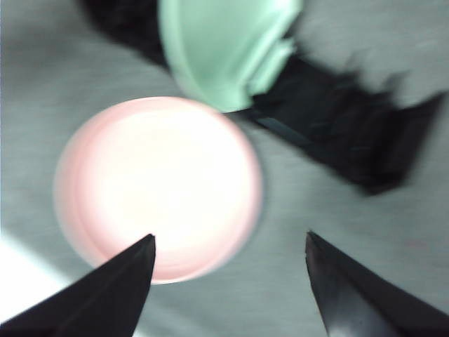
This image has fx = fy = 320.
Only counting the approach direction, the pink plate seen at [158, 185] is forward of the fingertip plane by 23cm.
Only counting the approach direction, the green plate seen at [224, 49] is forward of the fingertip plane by 26cm.
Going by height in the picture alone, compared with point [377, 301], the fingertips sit higher.
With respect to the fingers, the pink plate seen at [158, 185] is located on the left.
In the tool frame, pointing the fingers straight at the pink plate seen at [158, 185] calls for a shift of 8cm left and 8cm down.
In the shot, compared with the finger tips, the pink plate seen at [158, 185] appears higher.
